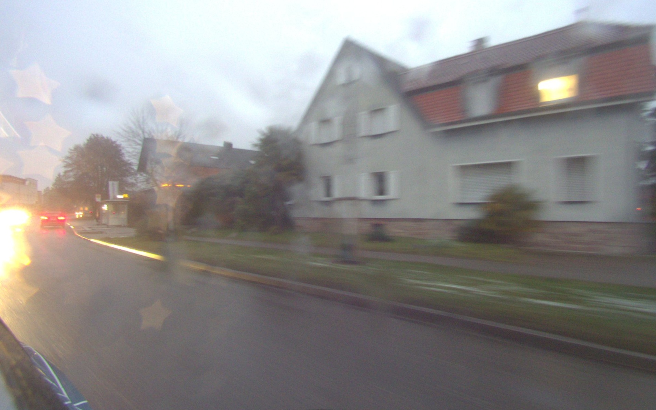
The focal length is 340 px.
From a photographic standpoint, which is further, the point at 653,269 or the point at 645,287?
the point at 653,269

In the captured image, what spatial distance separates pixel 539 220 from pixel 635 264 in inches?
117

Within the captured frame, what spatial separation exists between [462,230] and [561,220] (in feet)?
10.0

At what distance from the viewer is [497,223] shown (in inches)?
456

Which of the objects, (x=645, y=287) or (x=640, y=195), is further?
(x=640, y=195)

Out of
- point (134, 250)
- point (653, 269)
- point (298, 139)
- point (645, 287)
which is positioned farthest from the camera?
point (298, 139)

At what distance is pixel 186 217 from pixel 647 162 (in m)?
27.9

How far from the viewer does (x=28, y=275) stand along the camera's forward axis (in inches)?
326

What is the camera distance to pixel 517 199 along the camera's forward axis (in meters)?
11.4

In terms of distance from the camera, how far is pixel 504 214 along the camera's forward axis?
11857 millimetres

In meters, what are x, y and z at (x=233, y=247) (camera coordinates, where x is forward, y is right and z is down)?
(13.36, -3.49, 1.68)

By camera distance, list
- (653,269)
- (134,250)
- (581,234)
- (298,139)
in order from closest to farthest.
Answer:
(653,269), (581,234), (134,250), (298,139)

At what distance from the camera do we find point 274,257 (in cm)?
958

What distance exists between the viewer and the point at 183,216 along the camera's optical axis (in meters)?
28.2

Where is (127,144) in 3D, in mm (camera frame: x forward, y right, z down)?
(31802, -18238, -5358)

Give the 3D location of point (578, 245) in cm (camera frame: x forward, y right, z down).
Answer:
(1084, 812, 129)

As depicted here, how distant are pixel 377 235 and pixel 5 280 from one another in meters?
11.0

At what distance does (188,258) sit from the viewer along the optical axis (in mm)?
10264

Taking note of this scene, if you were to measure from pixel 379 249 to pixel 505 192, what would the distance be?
4782mm

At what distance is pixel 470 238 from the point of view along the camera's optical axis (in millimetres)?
12194

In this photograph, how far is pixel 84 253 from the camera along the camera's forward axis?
535 inches

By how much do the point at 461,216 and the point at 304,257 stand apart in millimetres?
6738
